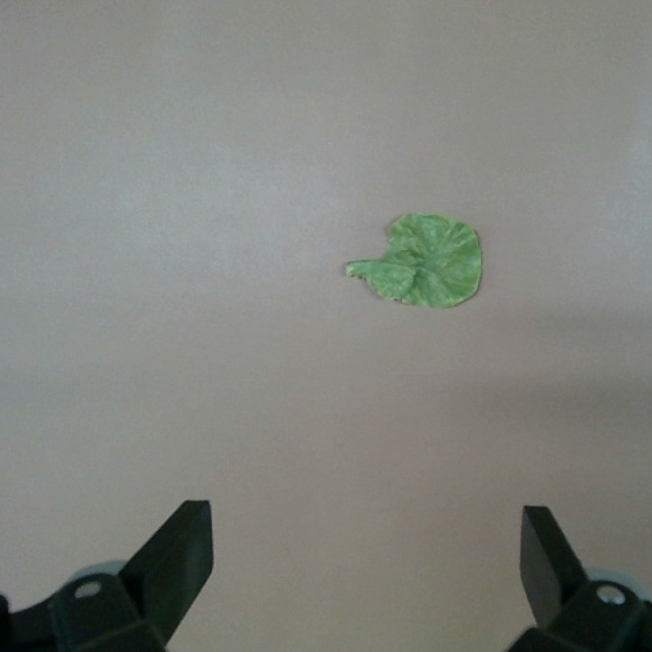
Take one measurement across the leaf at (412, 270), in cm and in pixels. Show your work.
Actual size ≈ 9.9 cm
Opposite edges: (410, 303), (418, 214)
Size in the image = √((418 − 410)² + (303 − 214)²) = 89 px
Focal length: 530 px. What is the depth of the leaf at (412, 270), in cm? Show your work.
Depth = focal length × actual size ÷ size in the image = 530 × 9.9 ÷ 89 = 59.0 cm
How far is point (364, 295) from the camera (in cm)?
59.7
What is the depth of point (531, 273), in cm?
59.1
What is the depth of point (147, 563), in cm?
11.8
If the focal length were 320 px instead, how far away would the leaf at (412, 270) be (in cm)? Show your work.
Depth = focal length × actual size ÷ size in the image = 320 × 9.9 ÷ 89 = 35.6 cm
